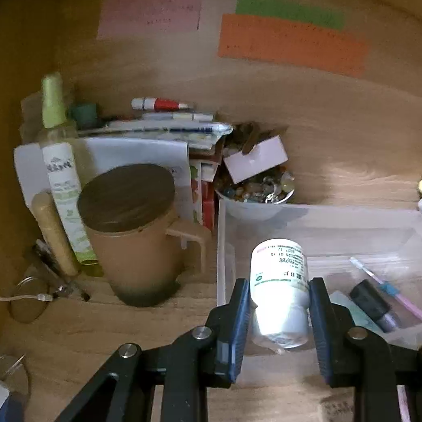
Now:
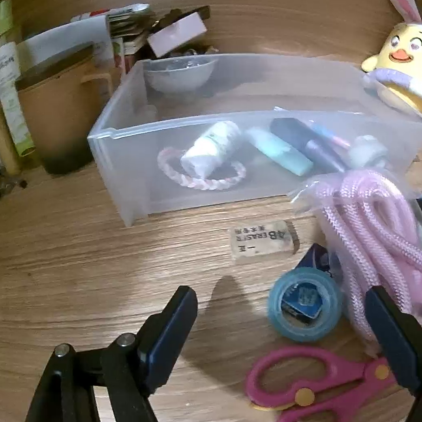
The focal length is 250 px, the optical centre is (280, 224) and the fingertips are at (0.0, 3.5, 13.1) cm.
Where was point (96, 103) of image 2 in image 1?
[179, 254]
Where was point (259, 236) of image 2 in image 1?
[343, 411]
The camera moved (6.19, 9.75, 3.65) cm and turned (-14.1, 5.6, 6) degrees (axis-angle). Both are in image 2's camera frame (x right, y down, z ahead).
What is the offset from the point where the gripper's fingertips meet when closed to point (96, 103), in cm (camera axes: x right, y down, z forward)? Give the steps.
Same point in image 1: (179, 254)
Lens distortion: too large to triangulate
Depth by eye ≈ 17.2 cm
Right of the camera ≈ -17.9 cm
Down from the camera ≈ -11.7 cm
From the fingertips = (right, down, depth) − fingertips = (-17.9, -11.7, 17.2) − (0.0, 3.5, 13.1) = (-17.9, -15.2, 4.1) cm
Between the fingers? no
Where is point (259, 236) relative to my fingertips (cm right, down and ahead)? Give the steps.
Same point in image 1: (343, 411)
Lens distortion: too large to triangulate
Depth by eye ≈ 16.0 cm
Right of the camera = (x − centre x) × depth ÷ focal length = (259 − 280) × 16.0 ÷ 250 = -1.3 cm
Down from the camera = (y − centre y) × depth ÷ focal length = (236 − 224) × 16.0 ÷ 250 = 0.8 cm
From the fingertips = (right, down, depth) − fingertips = (-1.3, 0.8, 16.0) − (0.0, 3.5, 13.1) = (-1.3, -2.7, 2.9) cm
Between the fingers? no
